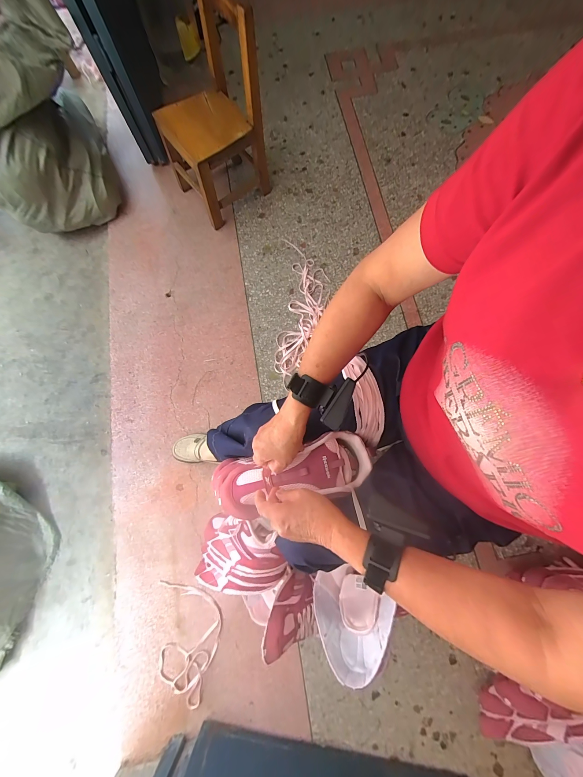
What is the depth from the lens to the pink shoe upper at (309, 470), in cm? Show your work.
Opposite edges: (215, 495), (370, 454)
Real span across the line of sight ≈ 26.6 cm
Span in the image = sqrt((370 - 215)^2 + (495 - 454)^2) = 160 px
Focal length ≈ 280 px
Depth = focal length * real span / span in the image = 280 * 26.6 / 160 = 46.5 cm
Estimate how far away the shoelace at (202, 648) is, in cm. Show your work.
Opposite edges: (191, 585), (190, 709)
Real span across the line of sight ≈ 32.9 cm
Span in the image = sqrt((191 - 190)^2 + (709 - 585)^2) = 124 px
Depth = focal length * real span / span in the image = 280 * 32.9 / 124 = 74.3 cm
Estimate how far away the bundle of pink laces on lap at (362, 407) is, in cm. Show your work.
Opposite edges: (355, 356), (376, 448)
Real span across the line of sight ≈ 15.7 cm
Span in the image = sqrt((376 - 355)^2 + (448 - 356)^2) = 94 px
Depth = focal length * real span / span in the image = 280 * 15.7 / 94 = 46.8 cm
